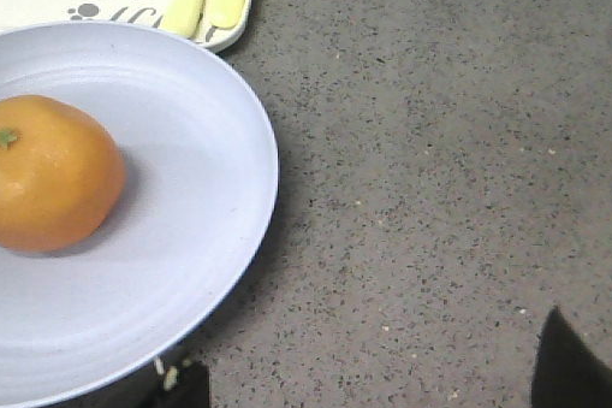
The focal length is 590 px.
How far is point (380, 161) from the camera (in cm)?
33.9
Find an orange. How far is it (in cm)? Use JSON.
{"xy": [41, 173], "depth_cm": 26.0}
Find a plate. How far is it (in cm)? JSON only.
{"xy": [205, 224], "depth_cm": 31.0}
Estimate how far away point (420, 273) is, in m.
0.302
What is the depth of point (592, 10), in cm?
41.4
